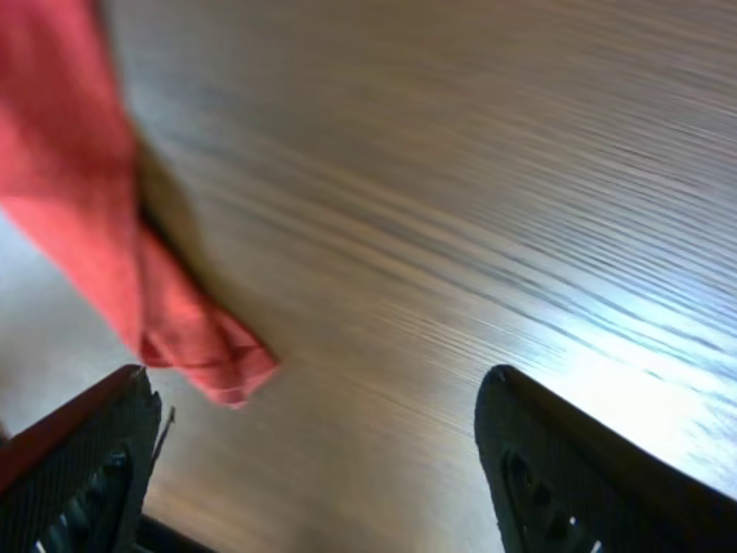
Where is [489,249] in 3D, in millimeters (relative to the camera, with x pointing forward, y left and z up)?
(197, -46, 10)

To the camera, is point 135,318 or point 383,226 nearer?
point 383,226

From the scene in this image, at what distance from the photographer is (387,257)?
21.0 cm

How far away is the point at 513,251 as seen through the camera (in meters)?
0.195

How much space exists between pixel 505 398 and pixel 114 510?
6.8cm

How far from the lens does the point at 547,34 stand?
15.9 centimetres

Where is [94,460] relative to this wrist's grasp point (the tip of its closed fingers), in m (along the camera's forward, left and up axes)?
(-0.025, 0.030, 0.007)

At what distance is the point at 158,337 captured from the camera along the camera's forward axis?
0.262 m

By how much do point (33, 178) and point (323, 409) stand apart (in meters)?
0.189

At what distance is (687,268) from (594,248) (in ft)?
0.096

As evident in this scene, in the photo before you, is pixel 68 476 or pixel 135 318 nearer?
pixel 68 476

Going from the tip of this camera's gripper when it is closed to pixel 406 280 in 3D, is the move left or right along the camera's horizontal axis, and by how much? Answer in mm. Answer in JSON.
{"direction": "right", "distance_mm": 25}

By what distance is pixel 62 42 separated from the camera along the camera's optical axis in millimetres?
203

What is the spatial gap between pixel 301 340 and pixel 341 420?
1.99 inches

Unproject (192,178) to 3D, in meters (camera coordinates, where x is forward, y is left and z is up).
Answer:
(0.219, 0.080, 0.044)

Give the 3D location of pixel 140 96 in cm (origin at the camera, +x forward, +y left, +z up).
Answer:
(20.7, 9.9, 7.9)

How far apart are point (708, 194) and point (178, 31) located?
0.196m

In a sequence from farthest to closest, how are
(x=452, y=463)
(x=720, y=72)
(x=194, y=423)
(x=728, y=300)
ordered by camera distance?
1. (x=194, y=423)
2. (x=452, y=463)
3. (x=728, y=300)
4. (x=720, y=72)

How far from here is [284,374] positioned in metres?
0.257

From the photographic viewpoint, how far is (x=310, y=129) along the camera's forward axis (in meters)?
0.193

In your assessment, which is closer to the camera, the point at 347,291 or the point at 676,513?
the point at 676,513

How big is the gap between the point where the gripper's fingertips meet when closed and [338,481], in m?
0.208

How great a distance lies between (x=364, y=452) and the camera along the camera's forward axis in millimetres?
267

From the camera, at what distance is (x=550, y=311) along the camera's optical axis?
0.201 metres

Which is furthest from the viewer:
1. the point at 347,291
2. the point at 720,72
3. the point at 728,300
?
the point at 347,291

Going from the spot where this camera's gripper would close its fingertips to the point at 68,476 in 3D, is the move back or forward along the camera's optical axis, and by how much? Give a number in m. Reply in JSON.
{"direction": "back", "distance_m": 0.032}

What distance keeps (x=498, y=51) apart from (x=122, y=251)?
0.194m
